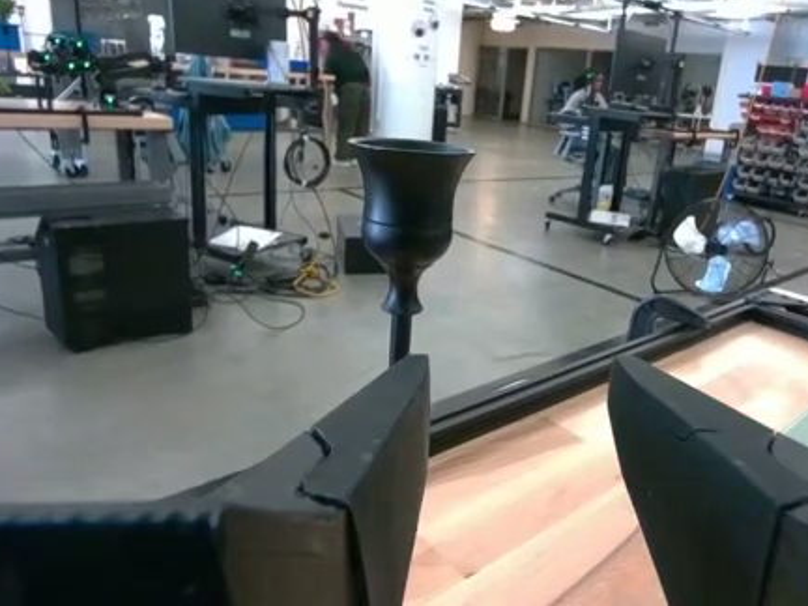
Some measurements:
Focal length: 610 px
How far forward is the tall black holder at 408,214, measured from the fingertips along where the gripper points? 4.6 cm
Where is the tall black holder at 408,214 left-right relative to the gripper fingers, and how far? left 2.4 cm
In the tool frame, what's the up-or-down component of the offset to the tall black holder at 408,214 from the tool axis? up 1.9 cm
